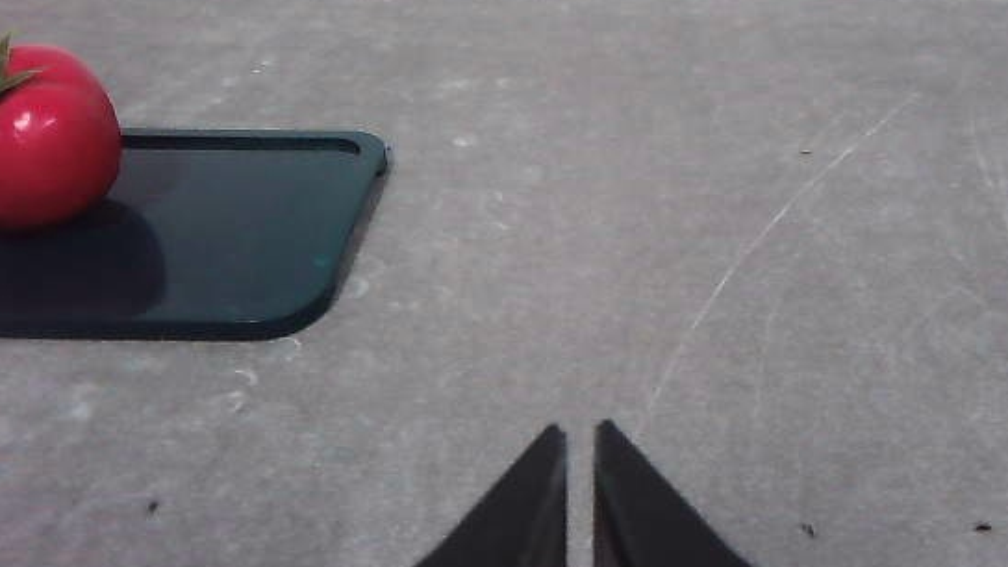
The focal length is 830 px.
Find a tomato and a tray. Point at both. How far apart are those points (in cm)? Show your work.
Tomato: pixel (45, 132), depth ≈ 34.0 cm
Tray: pixel (221, 234), depth ≈ 37.0 cm
Difference in the image plane ≈ 7.1 cm
Depth difference = 37.0 - 34.0 = 3.0 cm
Straight-line distance = √(difference in the image plane² + depth difference²) = √(7.1² + 3.0²) = 7.7 cm
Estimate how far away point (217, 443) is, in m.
0.275
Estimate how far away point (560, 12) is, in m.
0.653
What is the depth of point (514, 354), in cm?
31.4
